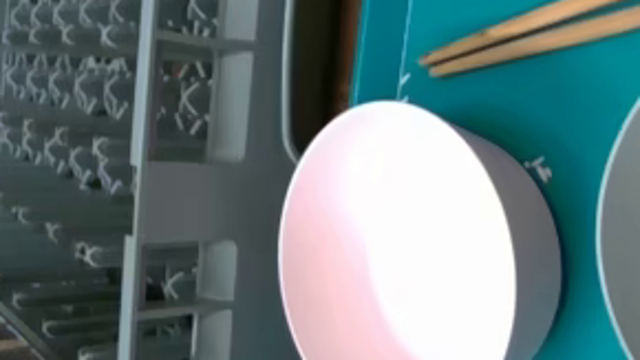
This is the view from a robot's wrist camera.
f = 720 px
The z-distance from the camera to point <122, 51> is 19 inches.
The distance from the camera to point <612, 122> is 9 inches.
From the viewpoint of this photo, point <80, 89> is 20 inches away.
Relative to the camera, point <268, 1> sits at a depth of 12 inches.
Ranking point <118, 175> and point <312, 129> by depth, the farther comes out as point <118, 175>.
